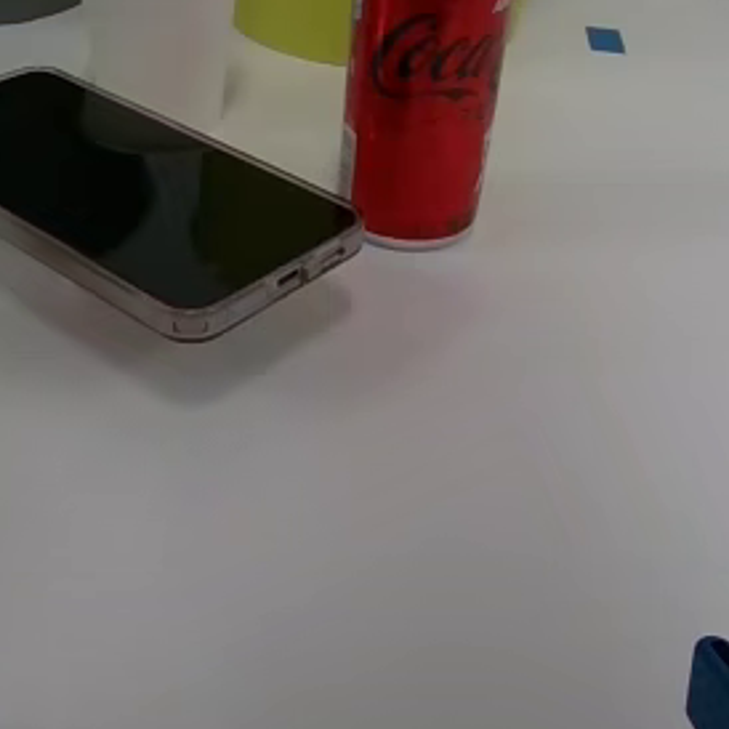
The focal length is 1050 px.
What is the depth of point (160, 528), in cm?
26.2
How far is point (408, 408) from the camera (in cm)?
30.4
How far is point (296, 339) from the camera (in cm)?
32.9
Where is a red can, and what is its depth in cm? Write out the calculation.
Location: (429, 11)
Endpoints: (350, 72), (496, 83)
Size in pixels = √((496 - 350)² + (83 - 72)²) = 146 px
Actual size ≈ 4.8 cm
Distance = focal length · actual size / size in pixels = 1050 · 4.8 / 146 = 34.5 cm
